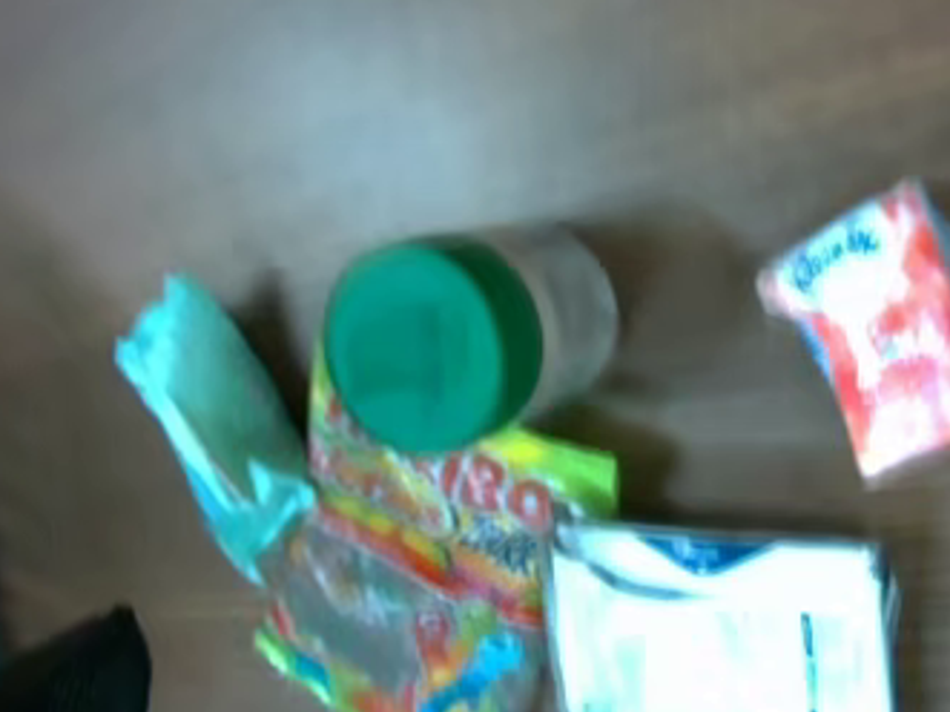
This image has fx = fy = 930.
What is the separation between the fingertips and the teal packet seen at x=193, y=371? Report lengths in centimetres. 33.3
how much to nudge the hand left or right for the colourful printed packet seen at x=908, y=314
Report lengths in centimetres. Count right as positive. +8.9
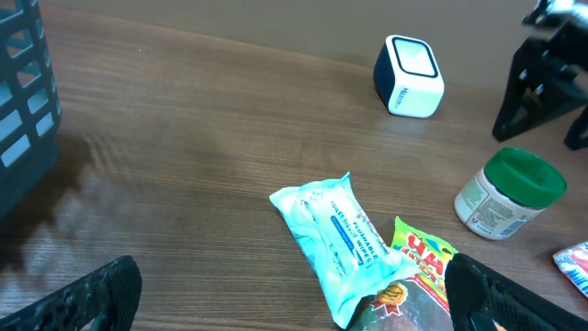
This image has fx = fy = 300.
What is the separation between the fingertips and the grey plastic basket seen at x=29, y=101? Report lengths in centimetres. 24.3
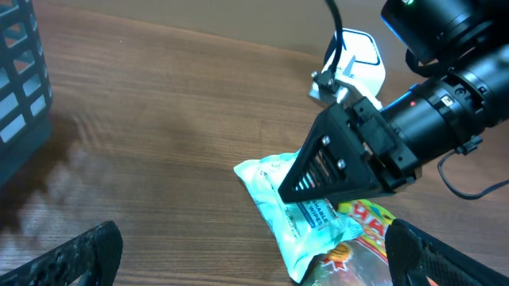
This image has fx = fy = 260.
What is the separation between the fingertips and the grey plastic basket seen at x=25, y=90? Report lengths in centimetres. 24.2
